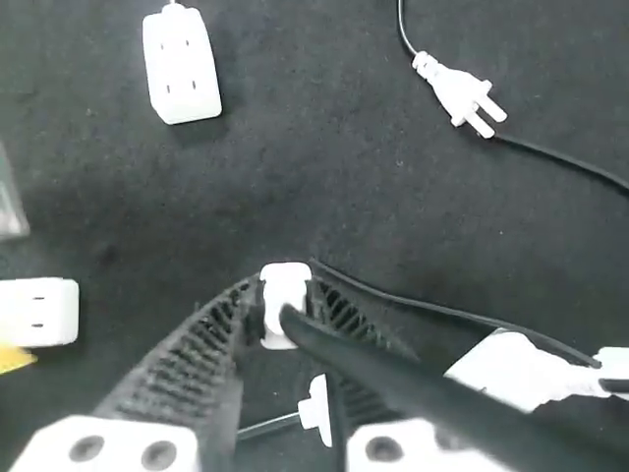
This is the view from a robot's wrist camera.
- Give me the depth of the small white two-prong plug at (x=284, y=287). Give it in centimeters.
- Approx. 12.7 centimeters.
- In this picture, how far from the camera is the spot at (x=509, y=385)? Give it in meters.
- Approx. 0.185 meters.
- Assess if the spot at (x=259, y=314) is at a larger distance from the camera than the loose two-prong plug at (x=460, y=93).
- No.
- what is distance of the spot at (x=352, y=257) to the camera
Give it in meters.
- Approx. 0.214 meters.
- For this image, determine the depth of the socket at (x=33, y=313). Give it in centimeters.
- Approx. 19.7 centimeters.
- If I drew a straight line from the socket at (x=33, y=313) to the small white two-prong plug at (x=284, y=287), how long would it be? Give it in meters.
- Approx. 0.135 meters.
